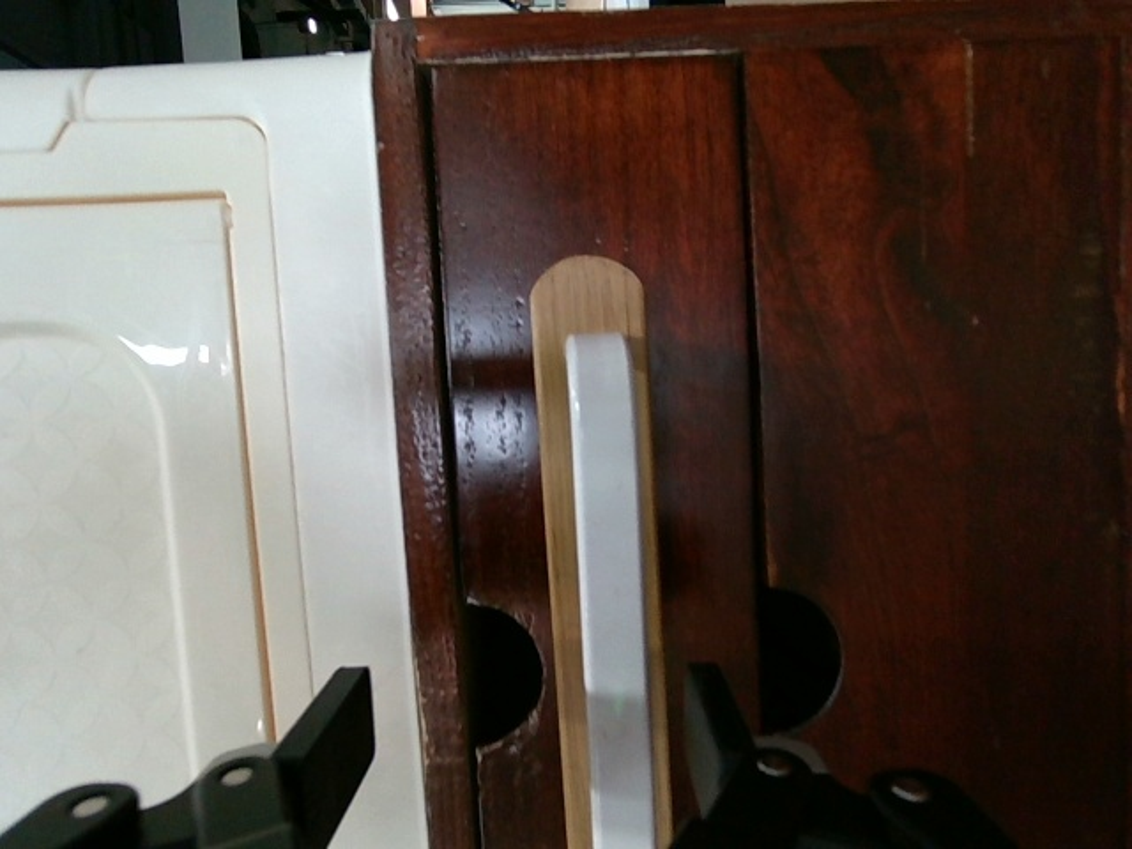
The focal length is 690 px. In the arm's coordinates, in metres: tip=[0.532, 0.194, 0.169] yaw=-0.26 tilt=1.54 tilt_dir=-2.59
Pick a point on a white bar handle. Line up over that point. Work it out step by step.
White bar handle: at (612, 584)
Going straight down, the gripper lands at: (659, 646)
Offset right in the image: about -0.006 m
Offset up in the image: about 0.024 m
Image right, in the arm's axes = (cos(yaw), sin(yaw)) = (cos(-0.26), sin(-0.26)) = (0.966, -0.257)
Image up, in the arm's axes = (-sin(yaw), cos(yaw)) = (0.257, 0.966)
Move = offset right * image right + offset up * image up = -0.006 * (0.966, -0.257) + 0.024 * (0.257, 0.966) = (0.000, 0.025) m
Goal = tip + move = (0.532, 0.194) + (0.000, 0.025) = (0.532, 0.219) m
Distance to move = sqrt(0.000^2 + 0.025^2) = 0.025 m
Lined up before moving (within 0.02 m)? 0.025 >= 0.02, so no
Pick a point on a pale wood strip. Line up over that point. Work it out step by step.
Pale wood strip: at (595, 299)
Going straight down, the gripper lands at: (659, 646)
Offset right in the image: about -0.073 m
Offset up in the image: about 0.043 m
Image right, in the arm's axes = (cos(yaw), sin(yaw)) = (cos(-0.26), sin(-0.26)) = (0.966, -0.257)
Image up, in the arm's axes = (-sin(yaw), cos(yaw)) = (0.257, 0.966)
Move = offset right * image right + offset up * image up = -0.073 * (0.966, -0.257) + 0.043 * (0.257, 0.966) = (-0.059, 0.060) m
Goal = tip + move = (0.532, 0.194) + (-0.059, 0.060) = (0.473, 0.254) m
Distance to move = sqrt((-0.059)^2 + 0.060^2) = 0.084 m
Lined up before moving (within 0.02 m)? 0.084 >= 0.02, so no
